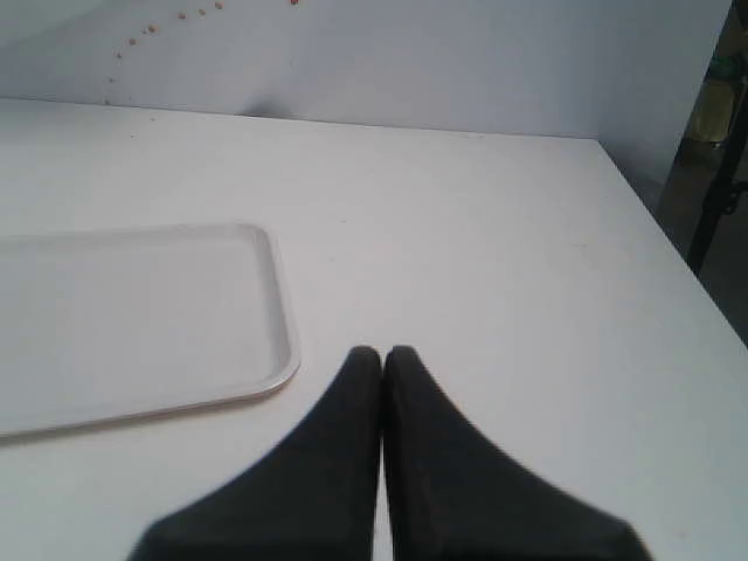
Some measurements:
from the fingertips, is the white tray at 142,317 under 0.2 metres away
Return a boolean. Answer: False
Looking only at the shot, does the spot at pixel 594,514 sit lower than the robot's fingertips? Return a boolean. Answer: True
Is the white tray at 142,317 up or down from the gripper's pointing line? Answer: Down
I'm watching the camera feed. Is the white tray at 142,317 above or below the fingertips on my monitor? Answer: Above
